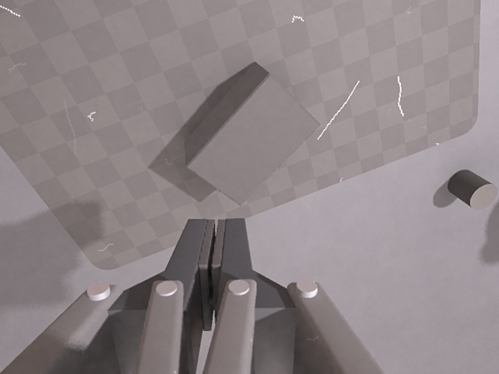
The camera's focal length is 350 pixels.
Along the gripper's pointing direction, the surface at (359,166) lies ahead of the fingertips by 0.120 m.
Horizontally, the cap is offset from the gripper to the right.
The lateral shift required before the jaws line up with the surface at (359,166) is 0.086 m to the right.
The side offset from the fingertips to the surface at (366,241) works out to 0.102 m to the right.
